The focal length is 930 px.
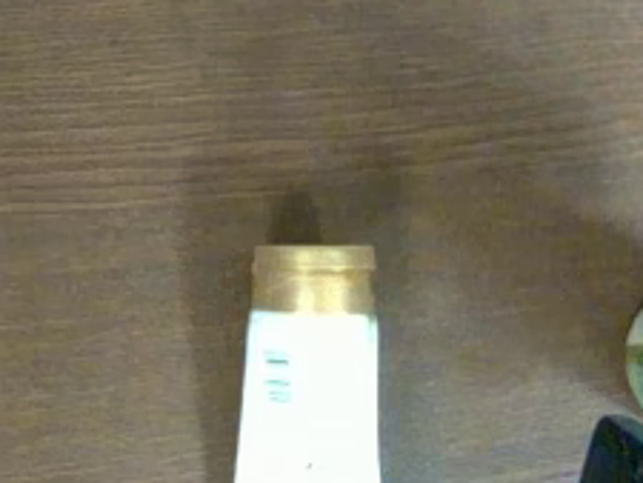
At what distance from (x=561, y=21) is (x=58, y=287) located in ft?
0.841

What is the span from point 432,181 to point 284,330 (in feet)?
0.349

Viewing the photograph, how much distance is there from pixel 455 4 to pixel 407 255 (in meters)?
0.116

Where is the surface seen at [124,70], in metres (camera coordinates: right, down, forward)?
(-0.084, -0.074, 0.389)

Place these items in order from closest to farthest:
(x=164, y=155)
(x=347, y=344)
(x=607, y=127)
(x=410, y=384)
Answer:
(x=347, y=344) → (x=164, y=155) → (x=410, y=384) → (x=607, y=127)

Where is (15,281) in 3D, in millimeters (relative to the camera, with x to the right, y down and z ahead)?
(-127, 18, 374)

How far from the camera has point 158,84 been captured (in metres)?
0.393

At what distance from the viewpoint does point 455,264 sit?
1.397 ft

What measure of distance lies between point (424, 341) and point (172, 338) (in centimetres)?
10.8

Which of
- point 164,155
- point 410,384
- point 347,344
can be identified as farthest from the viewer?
point 410,384

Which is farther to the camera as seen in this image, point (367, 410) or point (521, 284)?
point (521, 284)

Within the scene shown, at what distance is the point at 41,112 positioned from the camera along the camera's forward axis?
379 millimetres

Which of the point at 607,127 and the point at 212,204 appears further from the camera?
the point at 607,127

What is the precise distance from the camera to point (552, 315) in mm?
437

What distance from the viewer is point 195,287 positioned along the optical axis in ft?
1.295

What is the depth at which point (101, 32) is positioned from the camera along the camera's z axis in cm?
38.7

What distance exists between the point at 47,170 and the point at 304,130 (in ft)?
0.371

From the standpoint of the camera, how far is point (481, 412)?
42.6 cm

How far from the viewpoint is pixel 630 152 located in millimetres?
450

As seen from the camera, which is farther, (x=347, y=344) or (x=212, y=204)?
(x=212, y=204)

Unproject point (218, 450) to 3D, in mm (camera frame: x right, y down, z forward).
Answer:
(-44, 86, 395)

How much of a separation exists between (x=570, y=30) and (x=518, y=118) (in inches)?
1.94

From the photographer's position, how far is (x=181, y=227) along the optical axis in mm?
394
